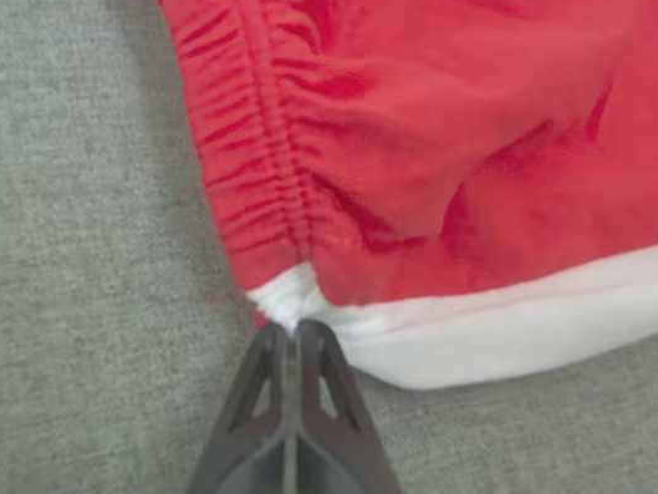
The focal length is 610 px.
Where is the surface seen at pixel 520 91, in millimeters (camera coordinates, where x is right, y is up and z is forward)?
(37, 30, 124)

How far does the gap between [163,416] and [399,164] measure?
0.188 feet

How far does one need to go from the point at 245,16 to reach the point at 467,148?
46 millimetres

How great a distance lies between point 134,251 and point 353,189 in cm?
3.9

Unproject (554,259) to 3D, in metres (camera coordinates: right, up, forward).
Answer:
(0.045, -0.003, 0.128)

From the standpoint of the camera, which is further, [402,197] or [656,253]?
[656,253]

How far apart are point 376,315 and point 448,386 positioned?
0.021 meters

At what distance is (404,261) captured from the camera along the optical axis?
0.375ft

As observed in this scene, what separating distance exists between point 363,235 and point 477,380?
0.117 feet

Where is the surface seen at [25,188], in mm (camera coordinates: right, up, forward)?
(-52, 10, 101)

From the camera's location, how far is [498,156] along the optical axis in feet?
0.426

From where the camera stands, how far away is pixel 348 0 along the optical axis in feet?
0.427

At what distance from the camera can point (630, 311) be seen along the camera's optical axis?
13.1 centimetres

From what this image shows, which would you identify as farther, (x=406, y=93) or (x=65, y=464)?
(x=406, y=93)

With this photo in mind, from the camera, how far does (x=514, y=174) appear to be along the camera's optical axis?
5.18 inches

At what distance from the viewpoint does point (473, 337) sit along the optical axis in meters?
0.116

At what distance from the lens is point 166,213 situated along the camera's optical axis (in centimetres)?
10.8

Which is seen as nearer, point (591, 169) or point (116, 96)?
point (116, 96)

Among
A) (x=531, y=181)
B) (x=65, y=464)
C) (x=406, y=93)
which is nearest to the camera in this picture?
(x=65, y=464)

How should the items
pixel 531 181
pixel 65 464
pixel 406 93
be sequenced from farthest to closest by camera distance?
pixel 531 181 → pixel 406 93 → pixel 65 464

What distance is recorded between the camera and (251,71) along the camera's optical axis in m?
0.105

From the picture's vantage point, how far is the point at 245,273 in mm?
101

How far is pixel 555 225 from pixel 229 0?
0.255 ft
